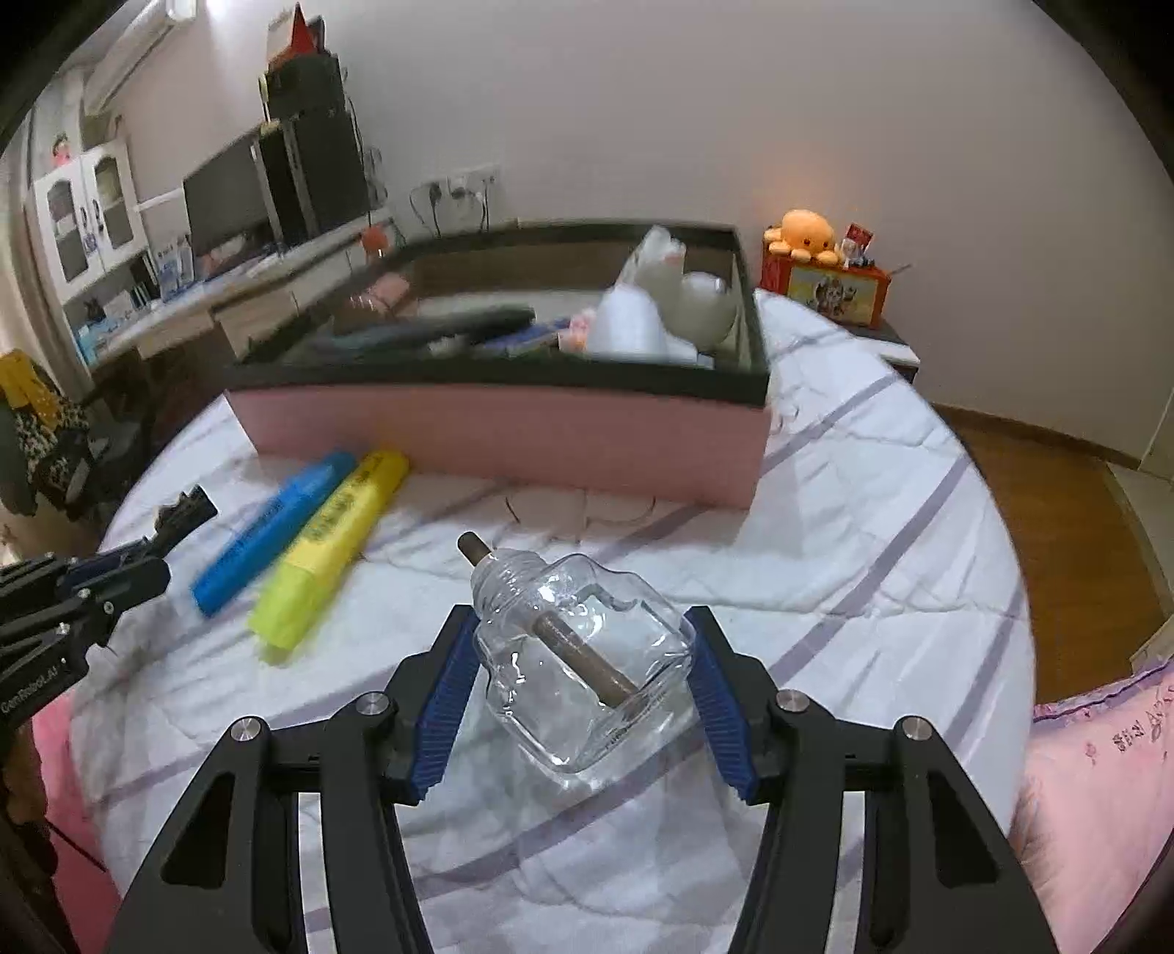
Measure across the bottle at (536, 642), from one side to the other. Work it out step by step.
Actual span ≈ 4.3 cm
Opposite edges: (489, 682), (621, 572)
Span in the image = √((621 − 489)² + (682 − 572)²) = 172 px
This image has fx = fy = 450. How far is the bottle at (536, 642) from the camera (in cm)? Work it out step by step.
Depth = focal length × actual span / span in the image = 450 × 4.3 / 172 = 11.2 cm
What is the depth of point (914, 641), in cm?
11.3
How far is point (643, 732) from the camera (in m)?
0.109
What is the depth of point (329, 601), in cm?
14.7
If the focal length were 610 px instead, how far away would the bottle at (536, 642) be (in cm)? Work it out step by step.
Depth = focal length × actual span / span in the image = 610 × 4.3 / 172 = 15.2 cm
